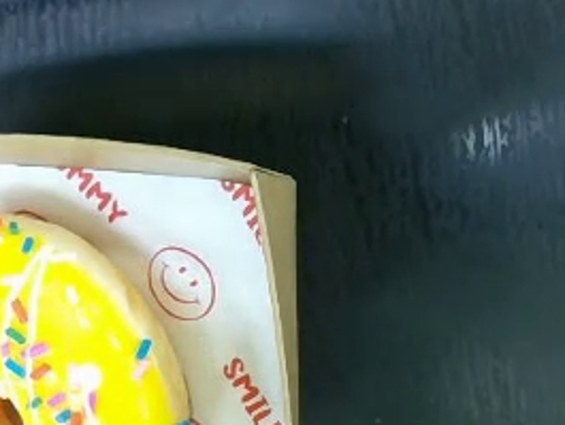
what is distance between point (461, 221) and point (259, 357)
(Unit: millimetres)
87 mm.

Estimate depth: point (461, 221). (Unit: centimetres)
20.8 cm.

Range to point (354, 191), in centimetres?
20.9 cm.

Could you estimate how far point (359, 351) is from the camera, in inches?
8.8 in.

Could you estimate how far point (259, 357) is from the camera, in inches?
5.7 in.

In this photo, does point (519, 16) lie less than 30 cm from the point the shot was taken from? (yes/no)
Yes.

